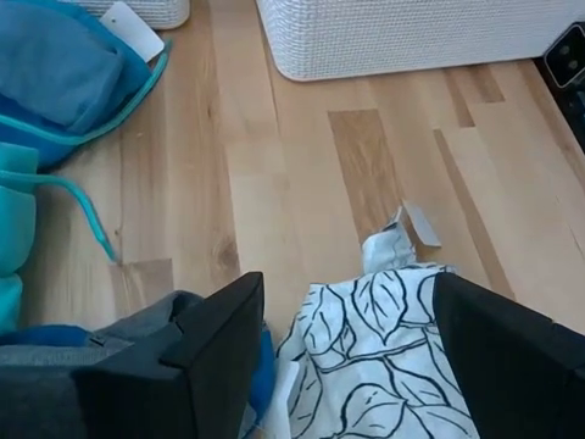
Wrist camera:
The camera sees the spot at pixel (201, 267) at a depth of 26.8 cm.
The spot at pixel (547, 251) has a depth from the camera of 29.7 cm.
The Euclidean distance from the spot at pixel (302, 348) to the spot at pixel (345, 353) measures 2.6 cm.
